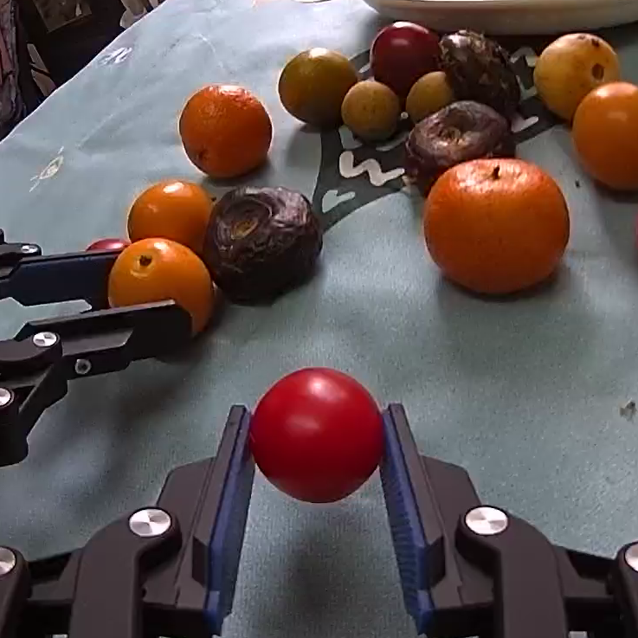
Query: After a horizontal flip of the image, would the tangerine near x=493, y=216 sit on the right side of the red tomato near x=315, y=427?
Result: No
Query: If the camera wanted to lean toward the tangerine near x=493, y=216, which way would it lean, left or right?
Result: Right
